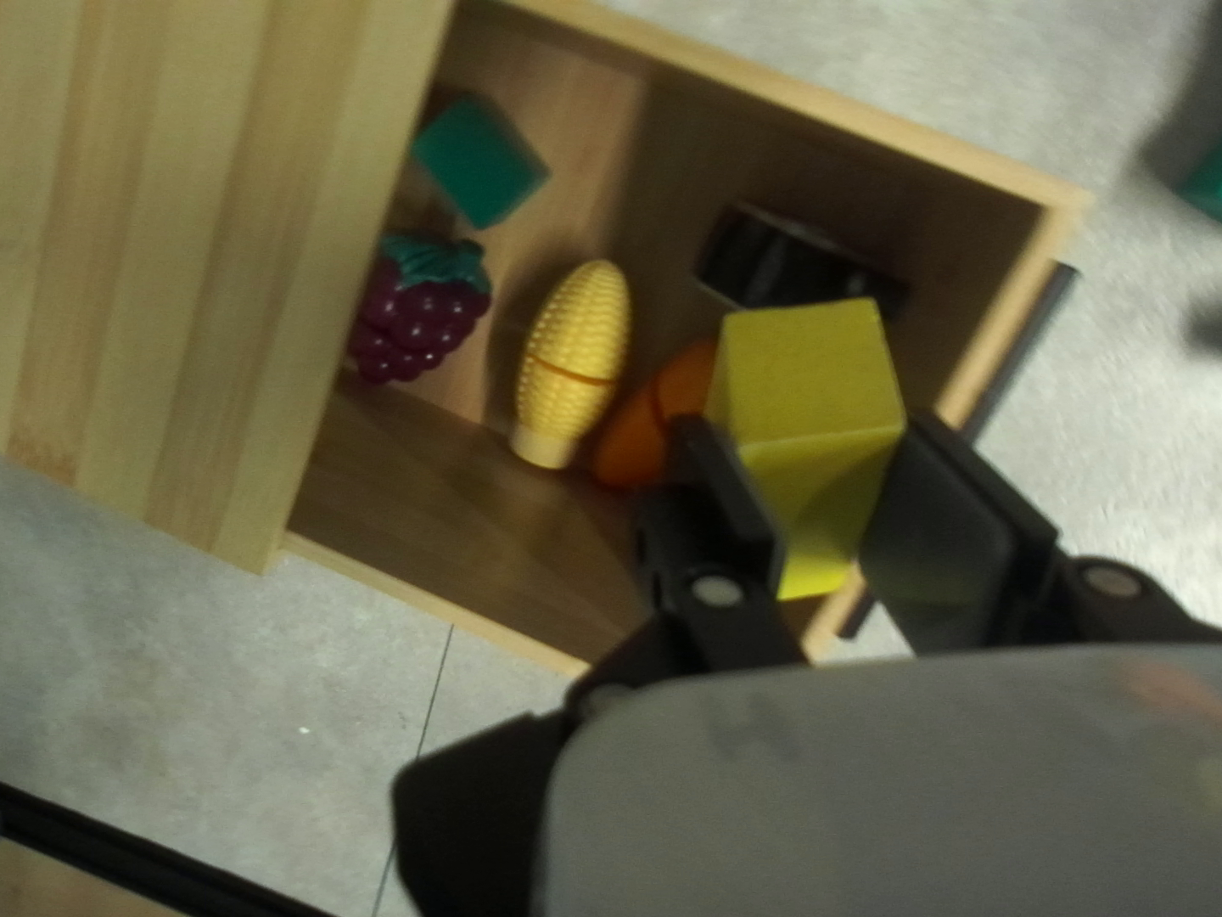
Checking: how far is the grapes @ <419, 316> from my camera right now? A rough figure will do. Answer: Roughly 33 centimetres.
Distance between the yellow block @ <809, 400> and the green block @ <479, 160> please
A rough figure will do. Answer: Roughly 18 centimetres.
open gripper how much for the green block @ <479, 160>? A rough figure will do. Answer: Roughly 4 centimetres.
which is deeper the corn @ <574, 354> or the yellow block @ <809, 400> Answer: The corn.
Judging from the image, how far is the corn @ <574, 354> from the grapes @ <419, 316>? A rough figure will do. Answer: Roughly 6 centimetres.
